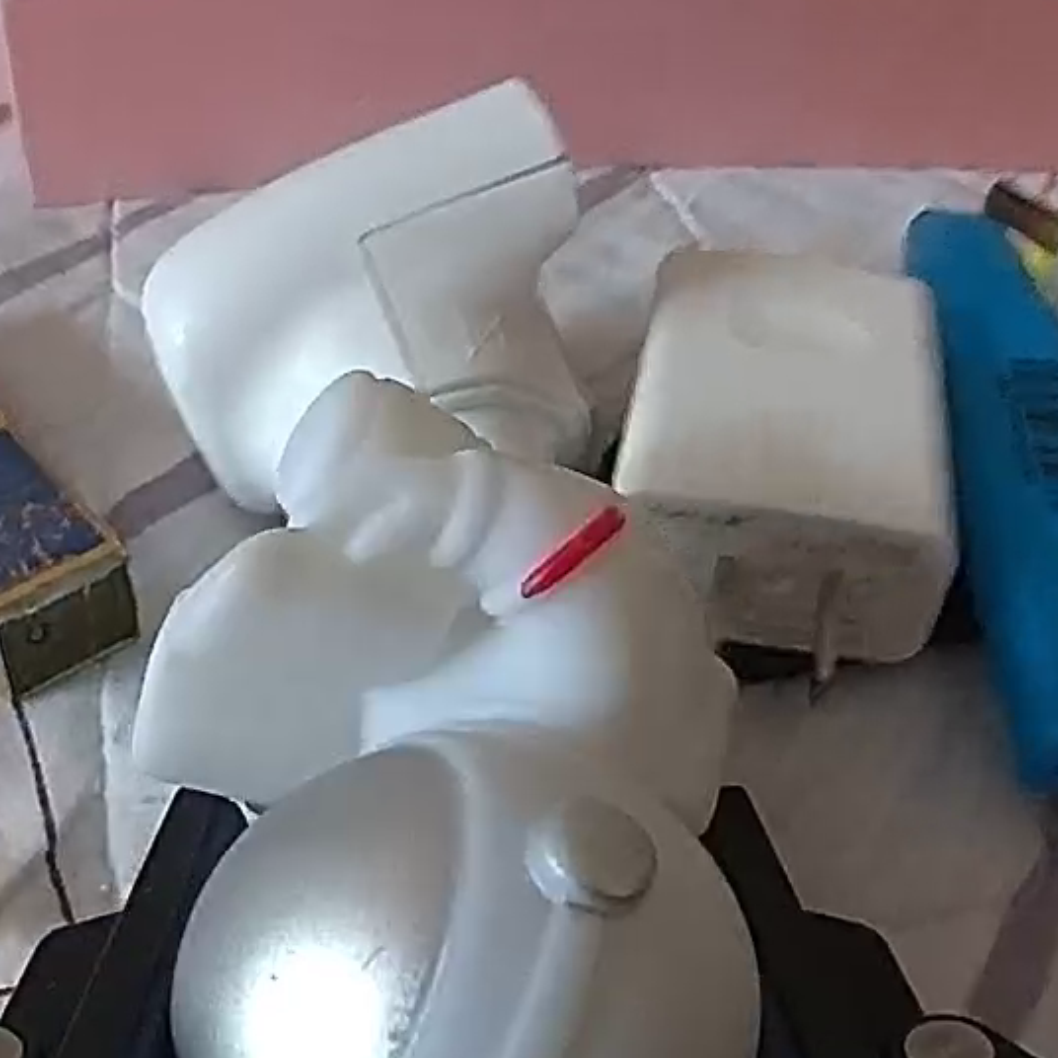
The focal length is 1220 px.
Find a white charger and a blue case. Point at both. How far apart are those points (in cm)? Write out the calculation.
White charger: pixel (790, 425), depth ≈ 13.6 cm
Blue case: pixel (1053, 557), depth ≈ 13.3 cm
Gap across the image ≈ 3.7 cm
Depth gap = 13.6 − 13.3 = 0.3 cm
Total distance = √(gap across the image² + depth gap²) = √(3.7² + 0.3²) = 3.7 cm
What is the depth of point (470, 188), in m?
0.13
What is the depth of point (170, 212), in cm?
22.1
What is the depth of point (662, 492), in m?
0.13
